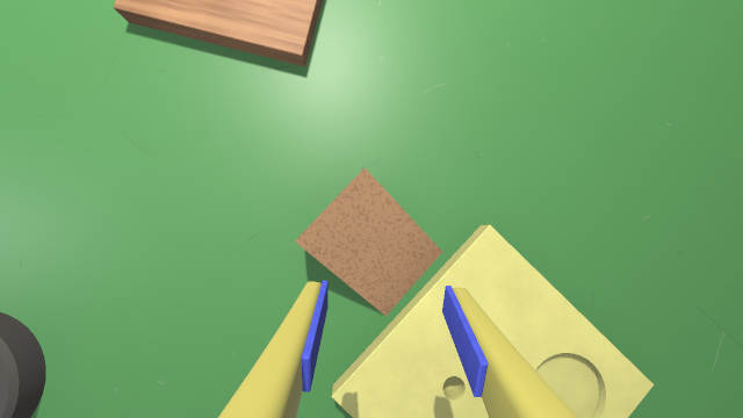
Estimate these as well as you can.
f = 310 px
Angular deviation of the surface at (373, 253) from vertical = 66°
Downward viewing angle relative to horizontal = 84°
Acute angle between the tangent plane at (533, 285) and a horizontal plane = 0°
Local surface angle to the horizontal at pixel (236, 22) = 0°
